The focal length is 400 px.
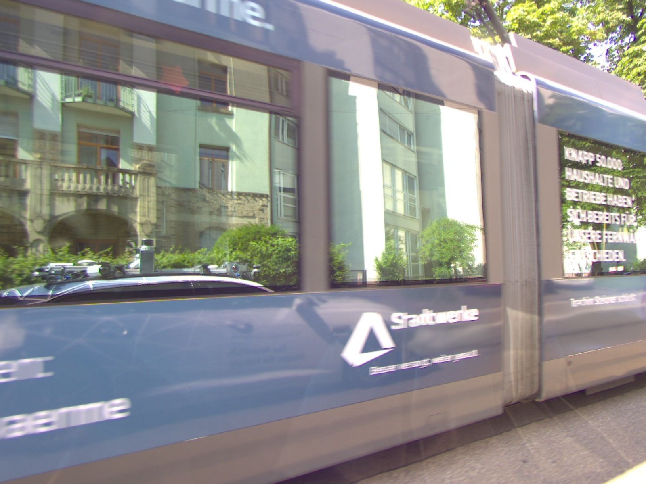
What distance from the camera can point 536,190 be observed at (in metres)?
3.36

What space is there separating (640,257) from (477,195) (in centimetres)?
253

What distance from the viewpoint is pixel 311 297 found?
14.9ft

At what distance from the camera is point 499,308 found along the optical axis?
298 cm

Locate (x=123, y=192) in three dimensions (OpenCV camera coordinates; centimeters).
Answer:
(-193, -47, 391)

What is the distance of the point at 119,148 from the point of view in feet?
12.9

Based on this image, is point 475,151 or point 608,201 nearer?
point 475,151

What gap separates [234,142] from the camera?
14.3ft

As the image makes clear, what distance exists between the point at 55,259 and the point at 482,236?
282 centimetres

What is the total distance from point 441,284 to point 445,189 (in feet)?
2.55

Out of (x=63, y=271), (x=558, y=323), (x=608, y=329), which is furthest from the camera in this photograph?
(x=608, y=329)

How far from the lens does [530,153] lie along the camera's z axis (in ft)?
10.9

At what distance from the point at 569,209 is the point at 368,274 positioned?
6.90ft

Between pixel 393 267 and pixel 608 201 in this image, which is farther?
pixel 608 201

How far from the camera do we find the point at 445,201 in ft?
10.2

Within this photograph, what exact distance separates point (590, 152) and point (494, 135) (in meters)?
1.45

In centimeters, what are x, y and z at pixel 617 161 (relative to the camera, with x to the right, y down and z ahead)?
(300, -78, 399)

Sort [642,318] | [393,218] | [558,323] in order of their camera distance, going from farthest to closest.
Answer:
[642,318] → [558,323] → [393,218]

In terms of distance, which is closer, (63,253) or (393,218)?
(63,253)

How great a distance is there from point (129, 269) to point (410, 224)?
1.88m

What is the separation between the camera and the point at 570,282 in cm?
353

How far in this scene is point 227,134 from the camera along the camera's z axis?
4.27 metres

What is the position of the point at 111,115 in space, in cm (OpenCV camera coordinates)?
(-200, -116, 382)
